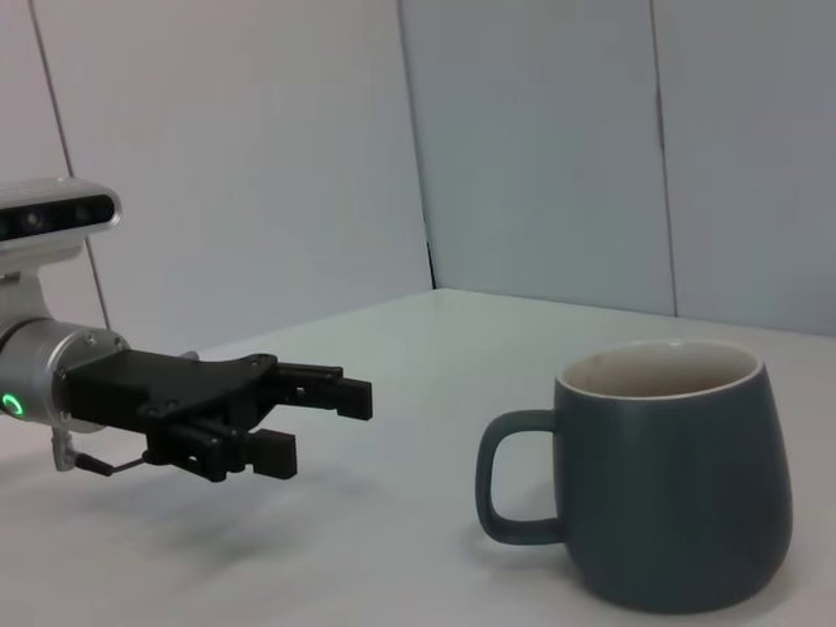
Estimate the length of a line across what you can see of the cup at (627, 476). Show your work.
True size ≈ 12.1 cm
Endpoints: (476, 476), (788, 476)
Size in pixels = 788 - 476 = 312 px
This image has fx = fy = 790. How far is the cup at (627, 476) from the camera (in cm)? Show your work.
Distance from the camera = focal length * true size / size in pixels = 790 * 12.1 / 312 = 30.6 cm
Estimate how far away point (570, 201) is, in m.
0.80
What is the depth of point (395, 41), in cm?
95.7
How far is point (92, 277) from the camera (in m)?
0.80
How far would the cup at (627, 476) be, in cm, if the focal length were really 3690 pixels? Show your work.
Distance from the camera = focal length * true size / size in pixels = 3690 * 12.1 / 312 = 143.1 cm
